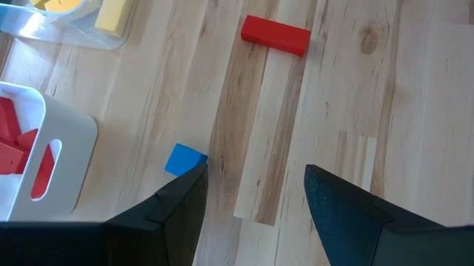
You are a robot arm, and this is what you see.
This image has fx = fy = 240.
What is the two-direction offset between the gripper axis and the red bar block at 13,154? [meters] left: 0.254 m / down: 0.052 m
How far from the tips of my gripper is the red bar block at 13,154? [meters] approx. 0.293 m
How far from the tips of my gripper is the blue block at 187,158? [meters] approx. 0.146 m
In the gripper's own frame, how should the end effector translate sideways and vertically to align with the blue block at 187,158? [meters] left: 0.063 m / down: 0.049 m
